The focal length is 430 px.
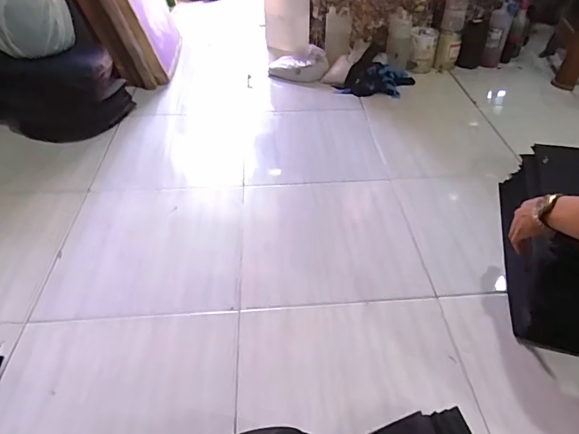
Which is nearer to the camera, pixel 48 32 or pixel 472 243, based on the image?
pixel 472 243

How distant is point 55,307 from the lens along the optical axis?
84.7 cm

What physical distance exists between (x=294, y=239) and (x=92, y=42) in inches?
39.65

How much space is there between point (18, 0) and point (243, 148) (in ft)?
2.195

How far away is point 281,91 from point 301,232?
0.704 m

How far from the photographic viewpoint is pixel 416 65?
1540 millimetres

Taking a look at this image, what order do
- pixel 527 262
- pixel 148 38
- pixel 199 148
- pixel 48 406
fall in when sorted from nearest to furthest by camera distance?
pixel 48 406
pixel 527 262
pixel 199 148
pixel 148 38

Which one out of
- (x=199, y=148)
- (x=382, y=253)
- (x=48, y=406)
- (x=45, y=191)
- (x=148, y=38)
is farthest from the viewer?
(x=148, y=38)

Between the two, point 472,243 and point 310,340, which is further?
point 472,243

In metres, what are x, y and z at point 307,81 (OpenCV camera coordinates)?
(0.067, -0.484, 1.534)

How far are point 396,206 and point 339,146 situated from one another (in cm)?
28.7

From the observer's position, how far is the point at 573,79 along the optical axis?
4.712 ft

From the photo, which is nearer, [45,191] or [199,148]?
[45,191]

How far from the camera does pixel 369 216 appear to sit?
1030 millimetres

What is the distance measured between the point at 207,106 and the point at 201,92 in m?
0.093

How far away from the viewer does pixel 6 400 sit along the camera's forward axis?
0.722 meters

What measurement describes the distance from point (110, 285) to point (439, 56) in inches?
53.86

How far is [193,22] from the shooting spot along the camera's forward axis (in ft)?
6.463

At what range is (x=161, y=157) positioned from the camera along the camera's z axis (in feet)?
4.099

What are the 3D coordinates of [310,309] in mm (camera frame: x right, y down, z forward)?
(43, 181, 838)

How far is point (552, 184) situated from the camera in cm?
95.6

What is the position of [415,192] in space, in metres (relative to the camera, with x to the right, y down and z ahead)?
(0.322, -0.062, 1.077)

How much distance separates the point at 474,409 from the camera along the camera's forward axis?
26.89 inches
